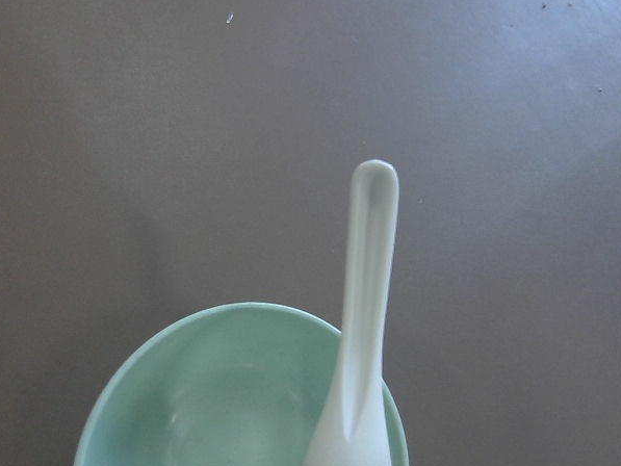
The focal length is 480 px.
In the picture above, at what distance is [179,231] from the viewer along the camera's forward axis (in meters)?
0.27

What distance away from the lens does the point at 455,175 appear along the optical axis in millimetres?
352

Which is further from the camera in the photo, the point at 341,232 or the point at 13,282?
the point at 341,232

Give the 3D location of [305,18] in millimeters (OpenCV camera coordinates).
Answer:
(-4, -160, 362)

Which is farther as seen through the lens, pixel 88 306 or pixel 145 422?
pixel 88 306

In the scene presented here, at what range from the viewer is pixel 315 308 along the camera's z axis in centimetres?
28.2

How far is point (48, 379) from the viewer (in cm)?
22.8

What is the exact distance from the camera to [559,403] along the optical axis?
30.9 centimetres

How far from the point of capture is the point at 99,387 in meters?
0.23

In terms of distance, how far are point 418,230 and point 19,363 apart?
0.24 meters

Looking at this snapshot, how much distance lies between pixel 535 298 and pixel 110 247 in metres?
0.28

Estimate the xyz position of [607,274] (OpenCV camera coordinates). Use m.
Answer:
(0.223, 0.031, 0.362)

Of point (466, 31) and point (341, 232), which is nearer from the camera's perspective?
point (341, 232)

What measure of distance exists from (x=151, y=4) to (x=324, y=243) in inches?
7.77

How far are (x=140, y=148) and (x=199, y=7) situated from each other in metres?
0.12

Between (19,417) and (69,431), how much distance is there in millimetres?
23

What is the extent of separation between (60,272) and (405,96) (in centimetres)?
26.1

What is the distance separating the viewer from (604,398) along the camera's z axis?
1.055 ft

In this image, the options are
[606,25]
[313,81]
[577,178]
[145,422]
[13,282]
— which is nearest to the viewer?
[145,422]

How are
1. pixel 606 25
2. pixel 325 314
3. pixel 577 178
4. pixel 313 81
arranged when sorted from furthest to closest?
pixel 606 25 > pixel 577 178 > pixel 313 81 > pixel 325 314

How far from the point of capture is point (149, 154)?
0.28 meters

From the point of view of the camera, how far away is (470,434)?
284 millimetres

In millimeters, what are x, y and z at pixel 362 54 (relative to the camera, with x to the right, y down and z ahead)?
(39, -134, 367)
